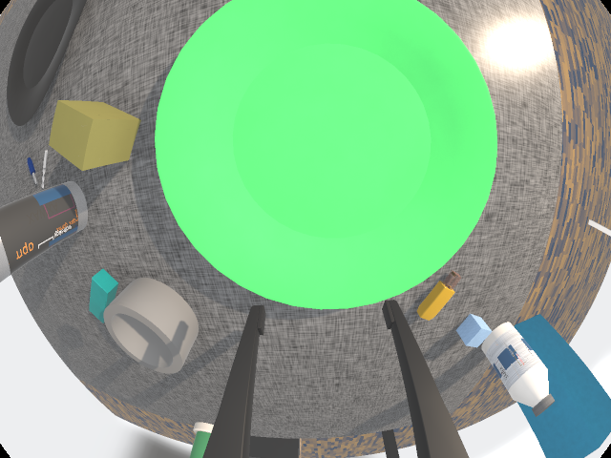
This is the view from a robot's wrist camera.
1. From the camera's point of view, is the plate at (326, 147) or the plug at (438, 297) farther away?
plug
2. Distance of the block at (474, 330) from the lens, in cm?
19.4
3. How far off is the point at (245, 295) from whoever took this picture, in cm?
19.9
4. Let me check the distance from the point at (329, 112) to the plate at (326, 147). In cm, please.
2.5
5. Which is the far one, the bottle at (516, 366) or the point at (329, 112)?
bottle at (516, 366)
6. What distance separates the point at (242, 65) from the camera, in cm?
12.5
